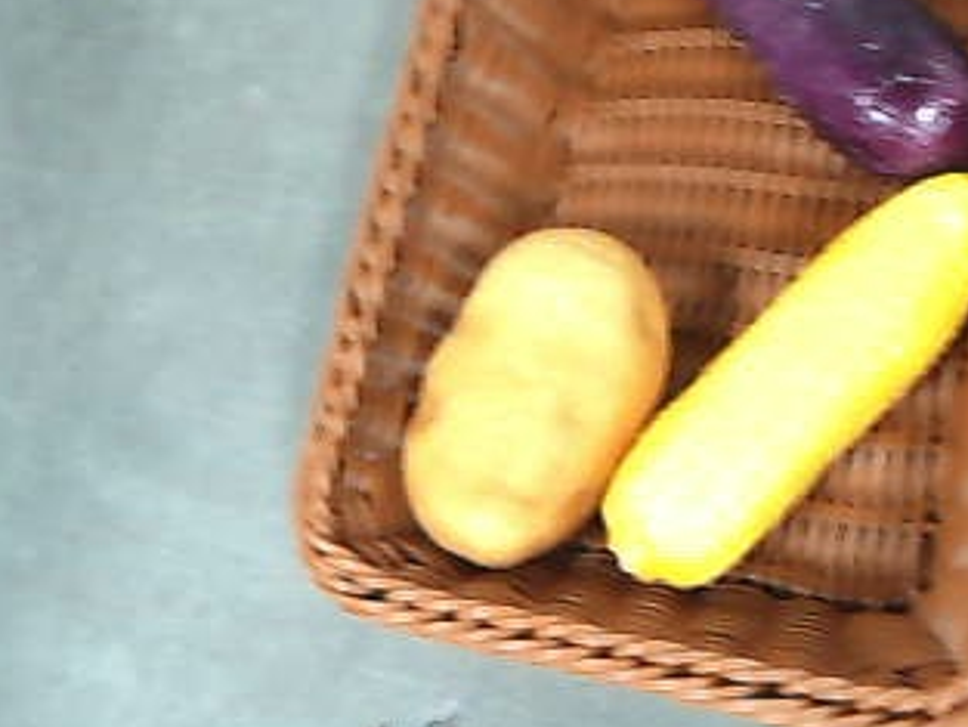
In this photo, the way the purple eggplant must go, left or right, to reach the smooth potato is left.
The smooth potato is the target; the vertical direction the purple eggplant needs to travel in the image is down.
